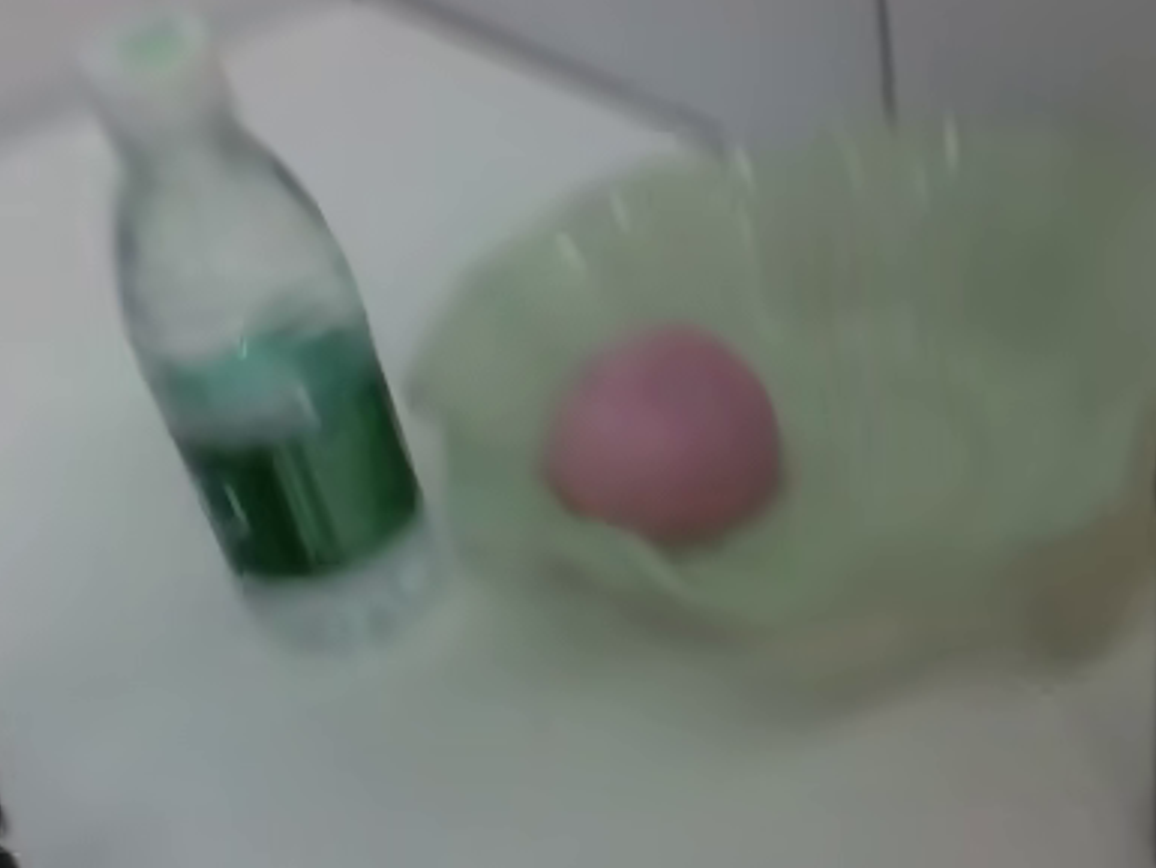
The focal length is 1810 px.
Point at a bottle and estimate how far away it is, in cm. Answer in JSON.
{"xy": [244, 313], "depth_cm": 43.9}
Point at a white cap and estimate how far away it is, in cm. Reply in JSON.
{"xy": [157, 79], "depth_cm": 40.7}
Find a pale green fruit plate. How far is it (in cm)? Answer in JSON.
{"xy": [971, 313], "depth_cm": 54.3}
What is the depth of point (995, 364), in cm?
53.1
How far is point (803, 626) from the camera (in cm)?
47.3
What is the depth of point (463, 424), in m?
0.50
